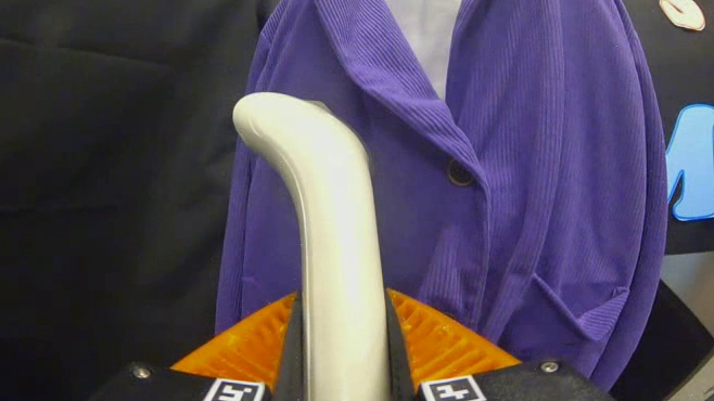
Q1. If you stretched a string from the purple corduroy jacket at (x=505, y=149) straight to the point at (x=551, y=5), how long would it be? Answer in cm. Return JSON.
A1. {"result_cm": 13.9}

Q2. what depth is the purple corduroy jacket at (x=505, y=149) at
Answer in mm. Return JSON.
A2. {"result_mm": 229}

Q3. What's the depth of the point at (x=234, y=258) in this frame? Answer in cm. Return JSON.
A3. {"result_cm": 34.6}

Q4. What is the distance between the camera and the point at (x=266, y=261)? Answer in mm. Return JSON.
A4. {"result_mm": 322}

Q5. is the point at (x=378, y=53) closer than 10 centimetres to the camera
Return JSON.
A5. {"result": false}

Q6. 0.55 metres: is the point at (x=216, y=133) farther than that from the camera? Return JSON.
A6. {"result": true}

